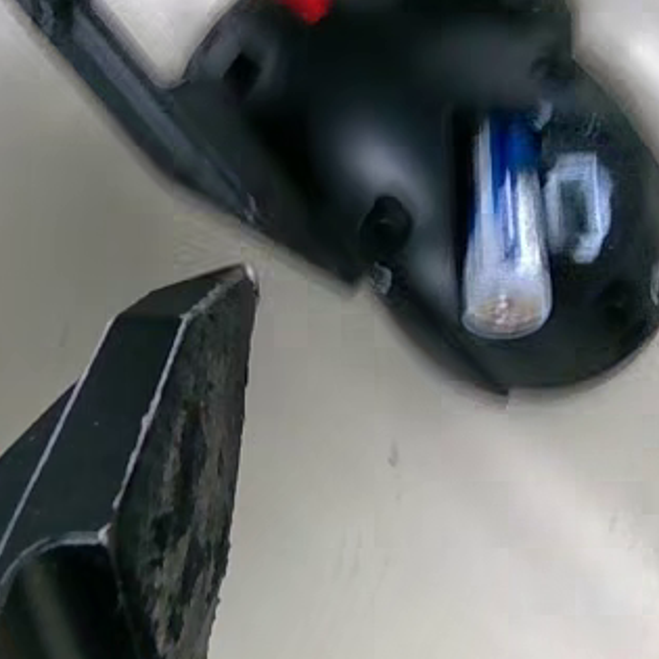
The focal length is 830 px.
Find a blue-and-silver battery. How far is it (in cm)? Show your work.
Position in the image: (507, 277)
Edge pixels: (507, 114), (507, 337)
Span in pixels = 337 − 114 = 223 px
Actual span ≈ 4.0 cm
Distance = focal length × actual span ÷ span in pixels = 830 × 4.0 ÷ 223 = 14.9 cm
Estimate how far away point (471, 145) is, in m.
0.147
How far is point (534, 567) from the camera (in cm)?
14.4
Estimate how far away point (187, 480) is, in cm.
7.1
